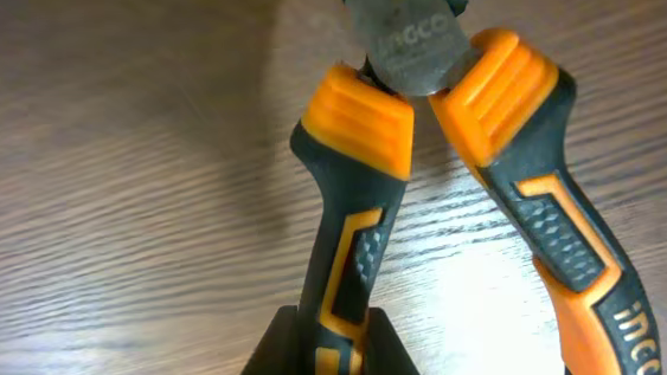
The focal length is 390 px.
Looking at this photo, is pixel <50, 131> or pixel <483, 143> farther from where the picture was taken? pixel <50, 131>
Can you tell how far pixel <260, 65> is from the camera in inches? roughly 4.6 inches
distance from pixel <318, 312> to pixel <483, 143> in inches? roughly 1.8 inches
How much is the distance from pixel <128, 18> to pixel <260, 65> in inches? roughly 1.6 inches
